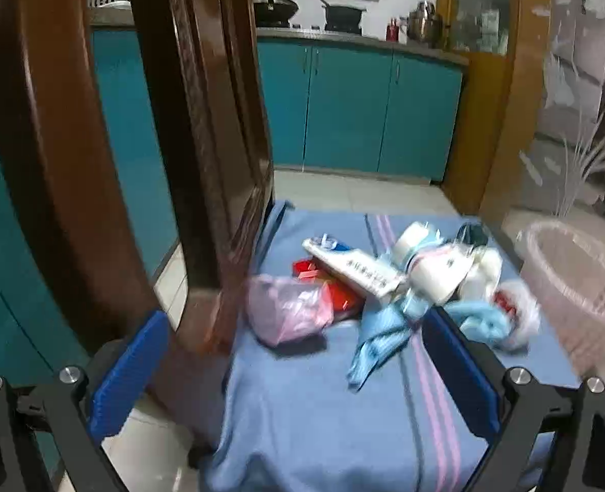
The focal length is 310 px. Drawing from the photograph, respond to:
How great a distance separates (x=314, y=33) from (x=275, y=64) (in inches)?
10.16

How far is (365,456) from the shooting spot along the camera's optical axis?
20.9 cm

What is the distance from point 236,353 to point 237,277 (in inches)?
2.54

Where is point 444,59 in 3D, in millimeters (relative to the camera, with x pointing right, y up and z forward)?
(768, 969, 1319)

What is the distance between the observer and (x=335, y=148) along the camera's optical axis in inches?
64.99

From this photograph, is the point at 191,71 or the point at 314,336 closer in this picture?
the point at 191,71

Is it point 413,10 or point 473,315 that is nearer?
point 473,315

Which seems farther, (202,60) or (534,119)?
(534,119)

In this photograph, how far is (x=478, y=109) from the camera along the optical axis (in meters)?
1.293

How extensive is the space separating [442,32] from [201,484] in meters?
2.304

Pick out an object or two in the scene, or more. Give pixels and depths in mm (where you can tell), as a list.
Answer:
- blue striped cloth (322, 430): 230 mm
- brown plastic chair (60, 124): 71 mm
- pink plastic bag (287, 310): 281 mm
- basket (586, 298)
- wood-framed glass door (602, 73)

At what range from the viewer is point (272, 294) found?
0.937ft

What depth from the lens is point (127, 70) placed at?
58.9 centimetres

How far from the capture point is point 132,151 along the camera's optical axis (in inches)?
28.32

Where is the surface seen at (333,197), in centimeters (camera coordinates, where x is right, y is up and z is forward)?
(15.2, 23.8, 153.0)

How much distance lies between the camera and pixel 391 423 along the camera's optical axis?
0.235m

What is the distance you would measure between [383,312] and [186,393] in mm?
206

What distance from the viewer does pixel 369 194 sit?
62.86 inches
